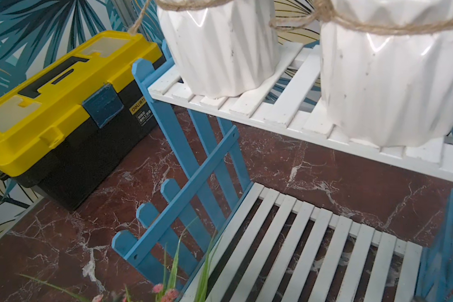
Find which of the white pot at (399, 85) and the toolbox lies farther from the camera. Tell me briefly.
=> The toolbox, by depth.
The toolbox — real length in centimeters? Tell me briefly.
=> About 33.8 cm, I think.
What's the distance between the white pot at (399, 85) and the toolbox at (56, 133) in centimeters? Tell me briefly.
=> I'd say 53.9 cm.
